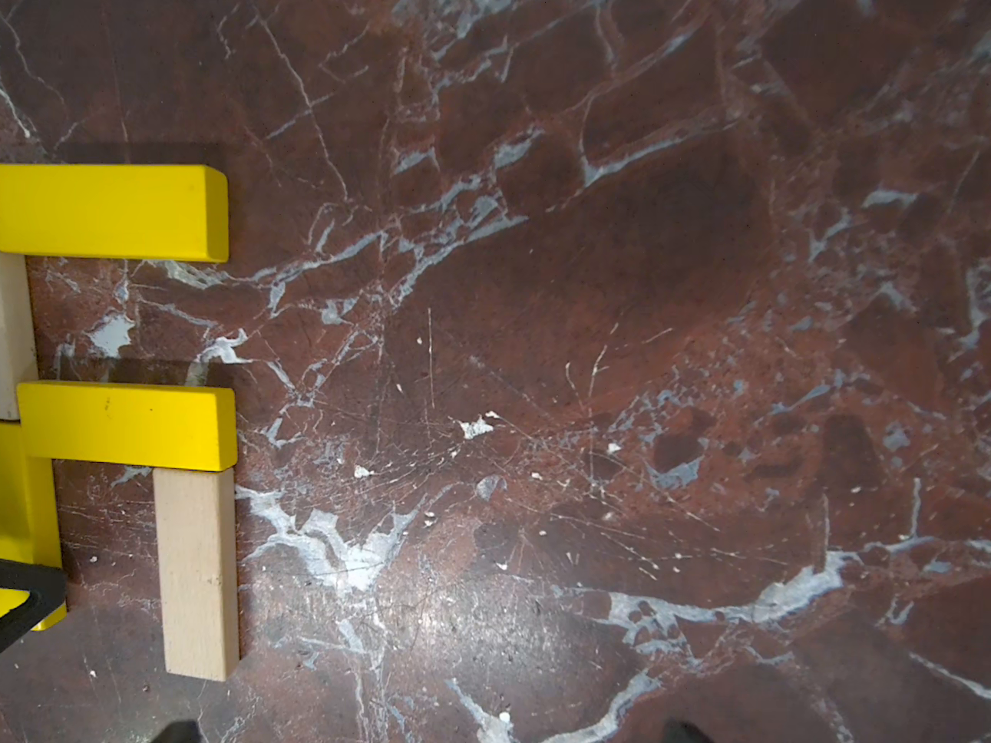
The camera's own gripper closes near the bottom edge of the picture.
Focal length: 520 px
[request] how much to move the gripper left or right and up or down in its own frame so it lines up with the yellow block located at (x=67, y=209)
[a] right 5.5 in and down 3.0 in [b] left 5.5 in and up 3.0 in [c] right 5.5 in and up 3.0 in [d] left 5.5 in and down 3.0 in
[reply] b
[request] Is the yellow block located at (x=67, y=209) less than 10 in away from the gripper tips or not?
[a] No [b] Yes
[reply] b
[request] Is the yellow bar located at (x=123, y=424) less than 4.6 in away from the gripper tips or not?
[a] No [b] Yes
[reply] a
